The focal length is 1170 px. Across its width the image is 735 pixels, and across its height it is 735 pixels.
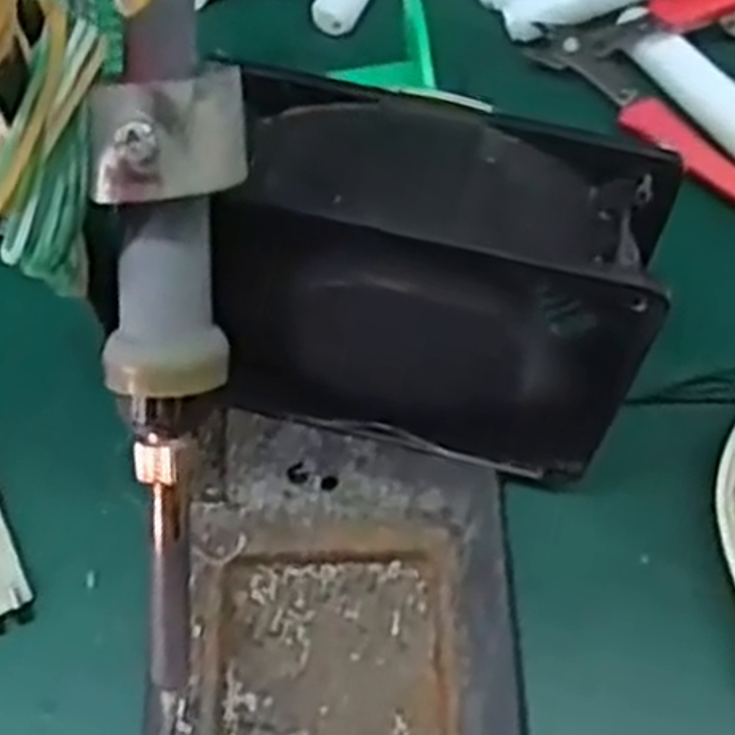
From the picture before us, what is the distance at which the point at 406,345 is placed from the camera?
12.34 inches

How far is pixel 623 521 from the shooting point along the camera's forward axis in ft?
1.193

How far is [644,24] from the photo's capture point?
0.421 m

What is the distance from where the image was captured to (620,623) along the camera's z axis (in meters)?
0.354

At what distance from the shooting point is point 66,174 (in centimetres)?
19.8

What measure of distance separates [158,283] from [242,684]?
157 mm

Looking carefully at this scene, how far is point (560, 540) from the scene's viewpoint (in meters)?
0.360

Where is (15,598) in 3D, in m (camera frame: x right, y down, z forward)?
(-0.102, 0.065, 0.351)

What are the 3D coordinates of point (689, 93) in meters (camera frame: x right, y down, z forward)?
(0.116, -0.099, 0.414)

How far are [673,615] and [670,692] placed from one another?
2.1cm

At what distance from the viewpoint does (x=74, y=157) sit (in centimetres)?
19.7

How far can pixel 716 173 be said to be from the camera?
1.328ft

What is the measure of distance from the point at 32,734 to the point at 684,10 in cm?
32.0

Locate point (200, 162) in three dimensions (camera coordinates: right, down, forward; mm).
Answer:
(-30, -36, 203)

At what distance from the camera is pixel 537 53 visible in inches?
16.83
